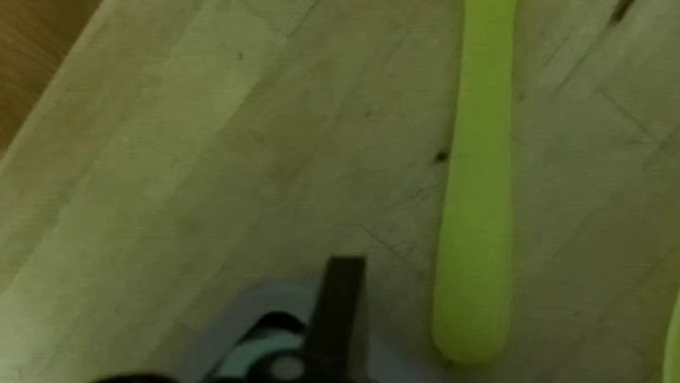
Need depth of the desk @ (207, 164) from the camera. ~0.239 meters.
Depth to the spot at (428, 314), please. ~0.242 meters.
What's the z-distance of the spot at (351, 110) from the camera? ~0.226 meters.
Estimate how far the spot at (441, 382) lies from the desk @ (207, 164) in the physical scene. ~0.089 meters.
